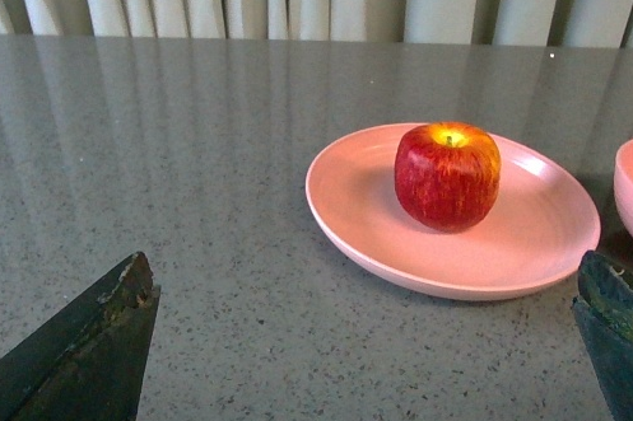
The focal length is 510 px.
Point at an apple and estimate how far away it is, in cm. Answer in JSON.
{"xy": [447, 160], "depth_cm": 31.1}
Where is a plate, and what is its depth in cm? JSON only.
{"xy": [530, 243], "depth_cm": 33.7}
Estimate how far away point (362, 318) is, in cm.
28.7
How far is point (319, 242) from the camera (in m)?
0.344
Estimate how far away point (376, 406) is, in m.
0.240
